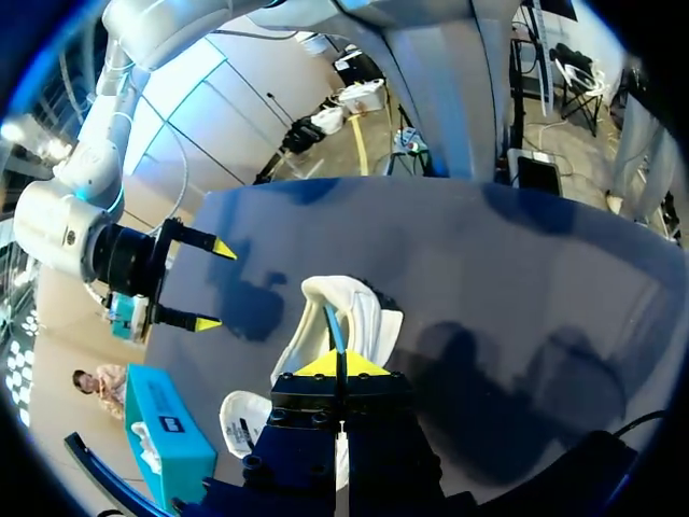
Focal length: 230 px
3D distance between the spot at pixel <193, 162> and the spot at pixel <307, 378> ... 2188 mm
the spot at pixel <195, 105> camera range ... 1303 mm
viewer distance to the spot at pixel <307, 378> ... 85 mm
